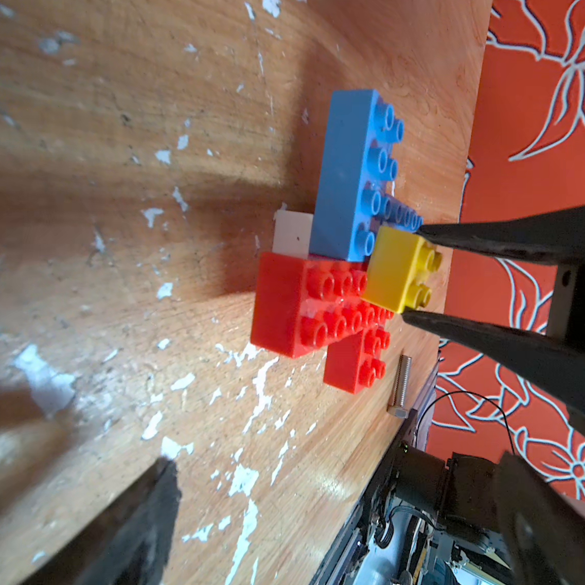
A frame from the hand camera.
Which way should you move, and how far in each direction, so you point directly at the yellow brick at pixel column 406, row 258? A rough figure will do.

3 cm right, 3 cm up.

Which way should you move, and how far in each direction, so you point directly at the blue brick at pixel column 365, row 131? A rough figure will do.

2 cm right, 8 cm up.

If I'm looking through this camera, how far away is the yellow brick at pixel column 406, row 258? A rough figure will do.

15 cm.

How much more forward travel do the fingers need to be level with the blue brick at pixel column 365, row 131? A rough figure will do.

8 cm.

